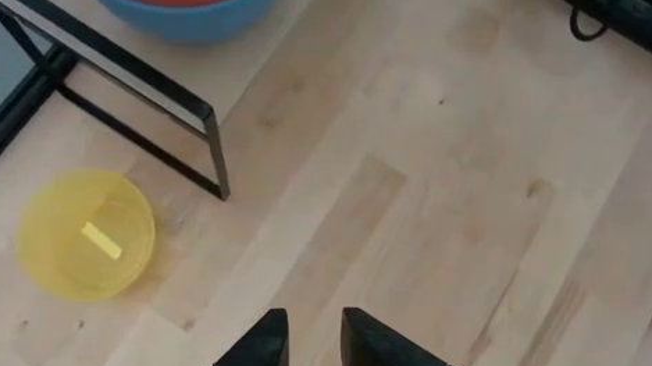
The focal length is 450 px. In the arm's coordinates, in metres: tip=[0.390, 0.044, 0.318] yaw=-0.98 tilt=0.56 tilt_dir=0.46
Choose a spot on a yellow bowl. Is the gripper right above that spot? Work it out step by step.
Yellow bowl: pixel (88, 234)
Going straight down, the gripper lands at: (262, 340)
Error right in the picture ≈ -0.167 m
Error up in the picture ≈ 0.099 m
Picture right, in the arm's axes = (cos(yaw), sin(yaw)) = (cos(-0.98), sin(-0.98)) = (0.557, -0.830)
Picture up, in the arm's axes = (-sin(yaw), cos(yaw)) = (0.830, 0.557)
Move = error right × picture right + error up × picture up = -0.167 × (0.557, -0.830) + 0.099 × (0.830, 0.557) = (-0.011, 0.194) m
Target = tip + move = (0.390, 0.044) + (-0.011, 0.194) = (0.379, 0.238) m
Distance to move = √((-0.011)² + 0.194²) = 0.194 m
Lined up (within 0.02 m)? 0.194 ≥ 0.02, so no
